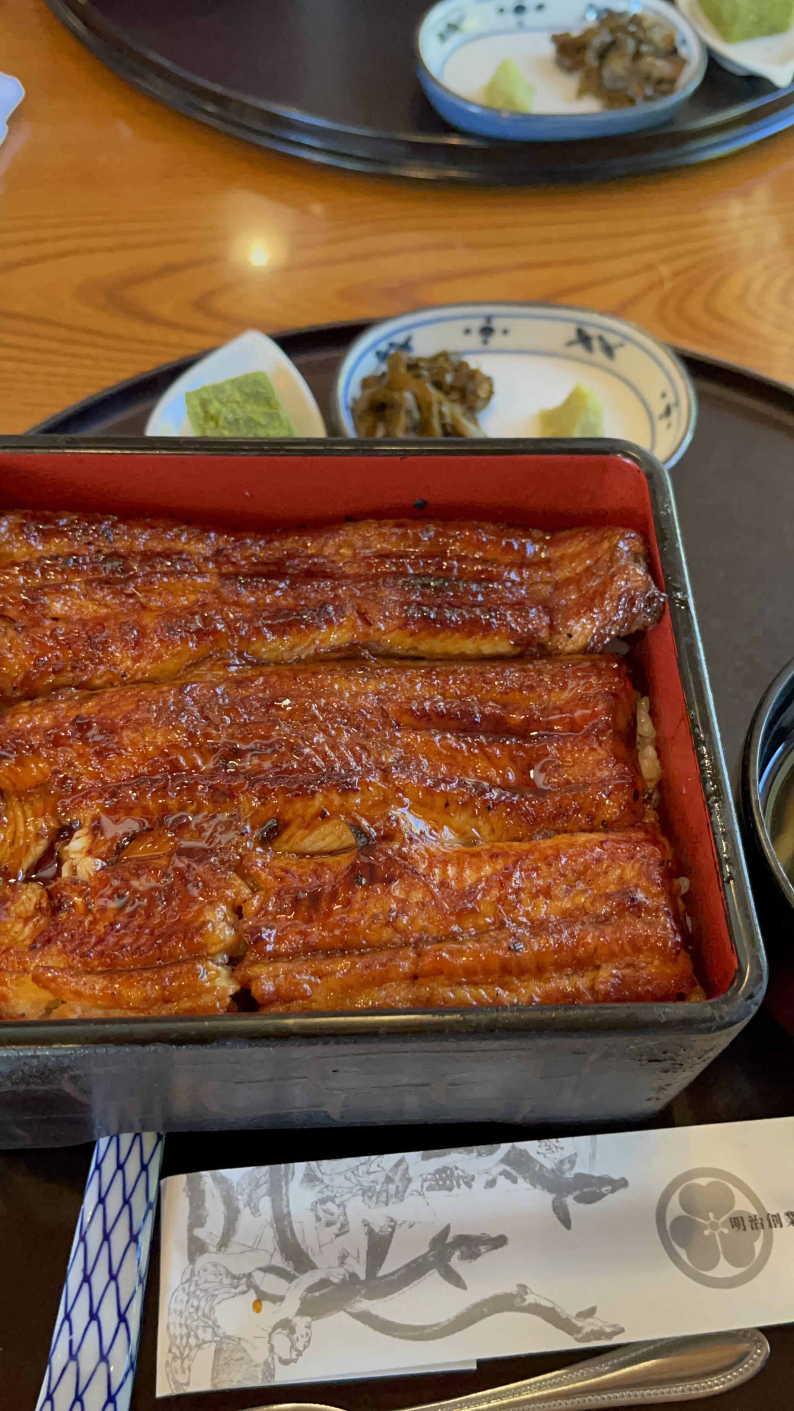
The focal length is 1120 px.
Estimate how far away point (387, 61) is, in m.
0.484
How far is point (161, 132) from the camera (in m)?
0.490
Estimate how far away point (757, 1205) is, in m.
0.253
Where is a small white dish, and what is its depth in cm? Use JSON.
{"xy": [543, 369], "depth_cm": 40.4}
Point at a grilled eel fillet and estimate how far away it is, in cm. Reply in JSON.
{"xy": [469, 924], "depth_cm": 24.6}
